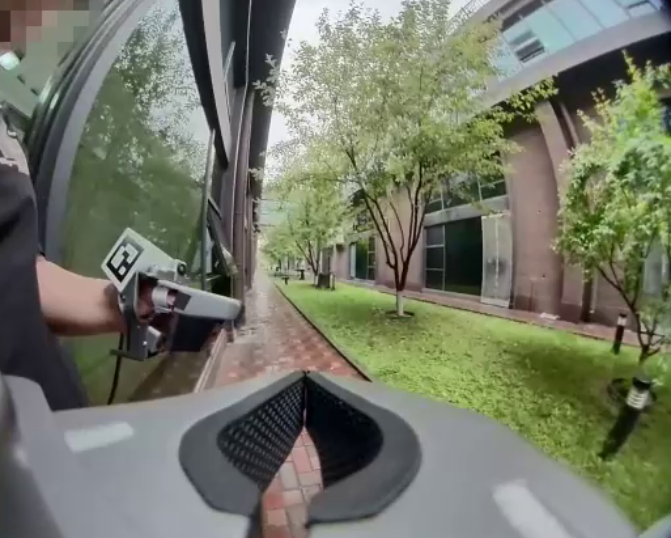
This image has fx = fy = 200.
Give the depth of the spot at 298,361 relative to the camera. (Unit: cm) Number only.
217.8
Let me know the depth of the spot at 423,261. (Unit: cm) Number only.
768.1
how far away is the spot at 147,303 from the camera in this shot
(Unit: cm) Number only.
18.0
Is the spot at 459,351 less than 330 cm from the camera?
Yes
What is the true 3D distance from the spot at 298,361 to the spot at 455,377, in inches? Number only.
68.5
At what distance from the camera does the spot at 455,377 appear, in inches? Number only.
68.5
